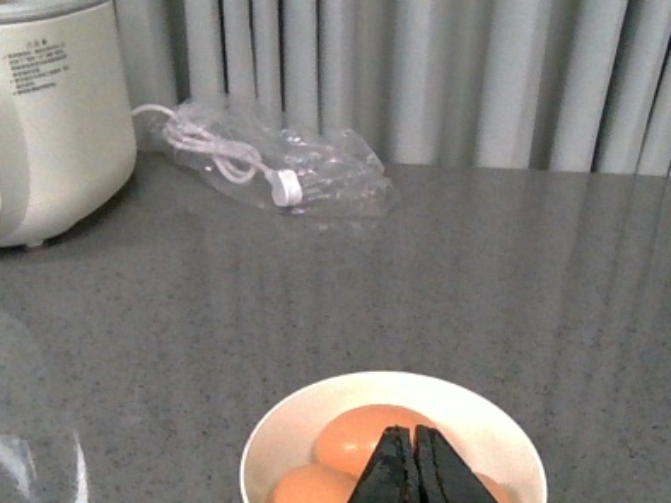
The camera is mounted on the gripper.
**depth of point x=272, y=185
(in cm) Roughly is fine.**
Estimated at 60 cm.

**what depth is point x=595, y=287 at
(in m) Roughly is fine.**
Its depth is about 0.49 m.

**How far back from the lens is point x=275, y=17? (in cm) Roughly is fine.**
Point x=275, y=17 sits about 66 cm away.

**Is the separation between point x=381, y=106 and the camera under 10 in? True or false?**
false

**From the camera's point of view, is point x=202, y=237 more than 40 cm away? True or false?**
true

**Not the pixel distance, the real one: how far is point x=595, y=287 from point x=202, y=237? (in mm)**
Roughly 300 mm.

